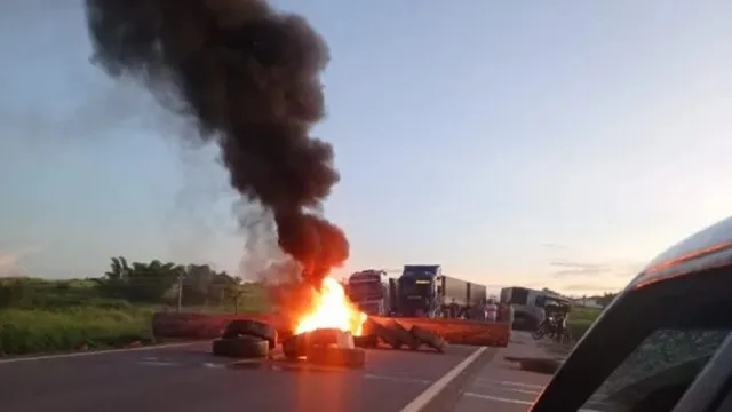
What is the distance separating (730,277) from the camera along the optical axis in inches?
77.6

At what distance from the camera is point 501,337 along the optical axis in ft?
121

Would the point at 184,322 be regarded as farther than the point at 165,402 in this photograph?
Yes

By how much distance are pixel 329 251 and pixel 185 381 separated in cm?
1782

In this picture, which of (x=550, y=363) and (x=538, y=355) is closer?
(x=550, y=363)

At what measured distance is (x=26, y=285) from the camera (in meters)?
53.8

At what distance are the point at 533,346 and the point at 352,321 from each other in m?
11.0

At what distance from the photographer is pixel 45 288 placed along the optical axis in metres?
61.9

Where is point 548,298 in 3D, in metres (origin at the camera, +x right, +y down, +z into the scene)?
(12.07, 6.09, 65.88)

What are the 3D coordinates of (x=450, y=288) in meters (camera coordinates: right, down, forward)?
(4.73, 4.66, 56.00)

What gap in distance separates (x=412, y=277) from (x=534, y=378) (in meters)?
28.9

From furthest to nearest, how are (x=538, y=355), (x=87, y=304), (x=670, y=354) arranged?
(x=87, y=304) > (x=538, y=355) > (x=670, y=354)

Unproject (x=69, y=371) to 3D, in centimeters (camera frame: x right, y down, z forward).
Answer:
(-534, 298, 1792)

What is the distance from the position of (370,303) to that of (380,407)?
35092mm

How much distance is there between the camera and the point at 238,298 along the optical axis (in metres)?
53.2

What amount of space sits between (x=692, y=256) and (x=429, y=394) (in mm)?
13484

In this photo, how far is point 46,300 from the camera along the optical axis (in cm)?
5391

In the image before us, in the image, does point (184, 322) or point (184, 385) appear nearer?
point (184, 385)

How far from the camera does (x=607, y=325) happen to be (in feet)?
8.29

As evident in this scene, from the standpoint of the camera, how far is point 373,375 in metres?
20.6

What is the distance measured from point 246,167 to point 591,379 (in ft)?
96.5

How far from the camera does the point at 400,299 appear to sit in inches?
2034

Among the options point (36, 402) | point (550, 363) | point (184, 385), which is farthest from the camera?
point (550, 363)
